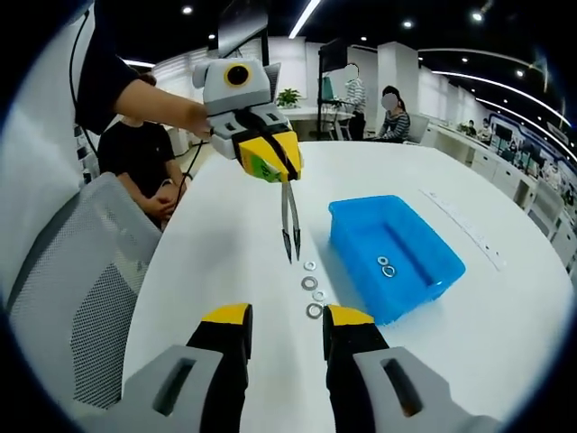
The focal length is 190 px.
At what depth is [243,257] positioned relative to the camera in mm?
247

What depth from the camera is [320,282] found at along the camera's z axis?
0.212m

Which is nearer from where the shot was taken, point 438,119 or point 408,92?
point 408,92

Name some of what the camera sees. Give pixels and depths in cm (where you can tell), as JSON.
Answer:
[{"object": "tweezers", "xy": [286, 216]}, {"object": "washers", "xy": [310, 283], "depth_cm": 21.1}, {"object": "mesh office chair", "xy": [82, 298]}, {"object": "container", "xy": [407, 242], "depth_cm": 24.1}]

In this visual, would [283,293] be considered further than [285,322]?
Yes

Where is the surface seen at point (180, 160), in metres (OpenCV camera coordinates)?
(-2.178, -1.180, 3.195)

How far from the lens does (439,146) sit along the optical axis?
6.757 feet

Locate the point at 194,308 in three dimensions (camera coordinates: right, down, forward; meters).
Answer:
(-0.111, 0.102, 0.181)

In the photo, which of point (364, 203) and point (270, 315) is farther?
point (364, 203)

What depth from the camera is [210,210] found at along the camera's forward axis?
0.344 metres

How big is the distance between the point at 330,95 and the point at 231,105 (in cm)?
179.3

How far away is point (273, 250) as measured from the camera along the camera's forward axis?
257 mm

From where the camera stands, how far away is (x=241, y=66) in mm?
145

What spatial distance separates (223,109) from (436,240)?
297 mm

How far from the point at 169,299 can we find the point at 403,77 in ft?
14.895

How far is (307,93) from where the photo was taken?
3.655 metres

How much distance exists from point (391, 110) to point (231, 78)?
2.006 meters

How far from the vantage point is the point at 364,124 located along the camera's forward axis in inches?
84.46
